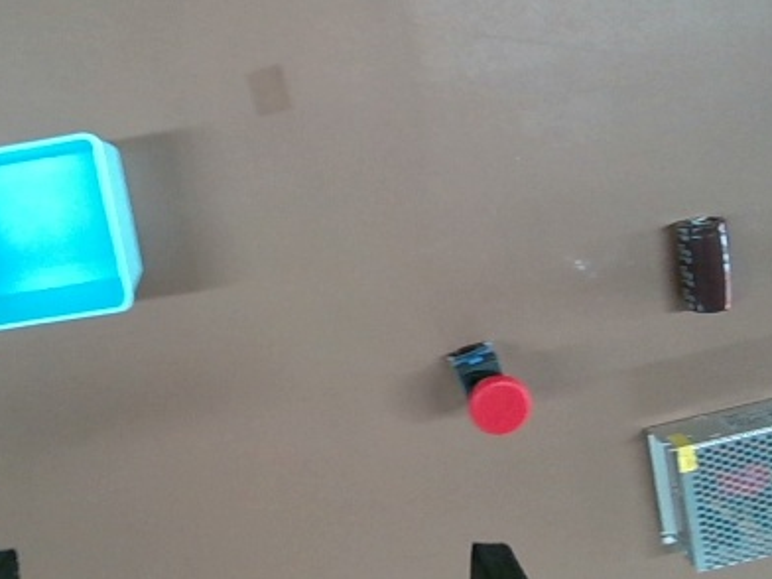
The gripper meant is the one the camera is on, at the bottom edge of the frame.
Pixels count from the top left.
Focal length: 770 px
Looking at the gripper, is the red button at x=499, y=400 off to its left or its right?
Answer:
right
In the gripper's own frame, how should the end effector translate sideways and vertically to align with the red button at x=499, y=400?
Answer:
135 mm right / 42 mm down
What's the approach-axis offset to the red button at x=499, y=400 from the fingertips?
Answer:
~309 mm
